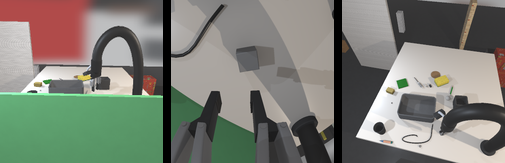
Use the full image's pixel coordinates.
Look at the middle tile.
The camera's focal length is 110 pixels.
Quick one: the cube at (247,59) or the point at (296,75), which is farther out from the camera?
the point at (296,75)
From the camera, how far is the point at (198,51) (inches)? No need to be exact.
about 7 inches
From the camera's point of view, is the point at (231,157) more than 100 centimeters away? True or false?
false
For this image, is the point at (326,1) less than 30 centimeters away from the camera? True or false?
true
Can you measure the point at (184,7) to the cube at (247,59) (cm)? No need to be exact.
about 14 centimeters
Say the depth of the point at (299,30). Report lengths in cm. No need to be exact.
about 17 centimeters
